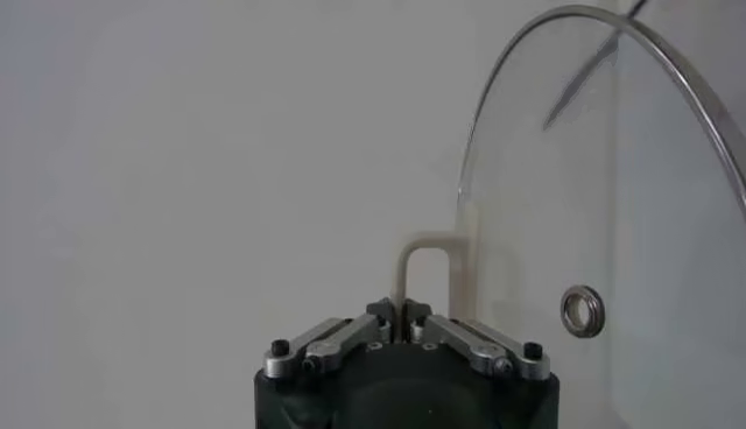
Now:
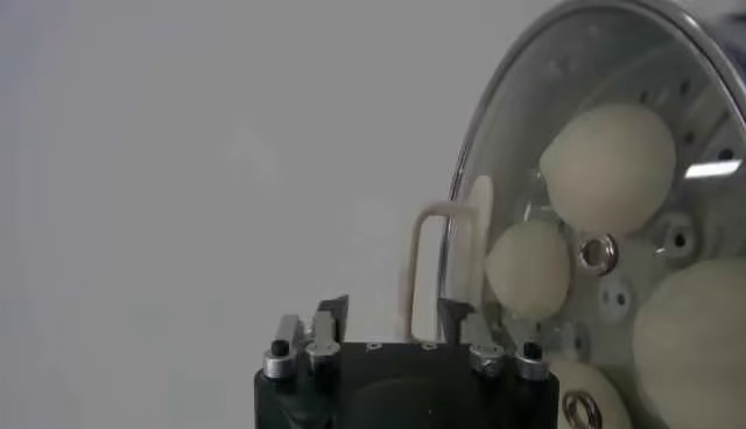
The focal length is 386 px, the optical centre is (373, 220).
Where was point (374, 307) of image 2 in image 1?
[426, 53]
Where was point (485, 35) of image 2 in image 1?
out of view
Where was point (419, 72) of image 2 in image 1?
out of view
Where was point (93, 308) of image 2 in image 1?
[153, 102]
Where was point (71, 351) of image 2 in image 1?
[141, 147]
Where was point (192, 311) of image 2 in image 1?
[244, 89]
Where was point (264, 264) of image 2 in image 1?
[305, 28]
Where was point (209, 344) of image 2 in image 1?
[266, 118]
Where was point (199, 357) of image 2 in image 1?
[259, 132]
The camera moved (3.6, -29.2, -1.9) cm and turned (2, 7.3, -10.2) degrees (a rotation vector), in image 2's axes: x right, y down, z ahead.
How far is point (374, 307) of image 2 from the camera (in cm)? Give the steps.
Match in image 1: (426, 53)
Lens distortion: small
Corrected for the turn = (426, 53) rotated by (-2, -7.3, 10.2) degrees = (403, 78)
Parallax in y = 78 - 307 = -229 px
Pixels from centre = 78 - 220 = -142 px
Depth = (focal length * move down - pixels from centre * move ahead) / parallax = (386 * (-29.2) - (-142) * (-1.9)) / (-229) = (-11271.2 - 269.8) / (-229) = -11541 / (-229) = 50.4 cm
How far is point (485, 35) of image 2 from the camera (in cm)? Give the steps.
Match in image 1: out of view, so can't triangulate
Depth ≈ 54.8 cm
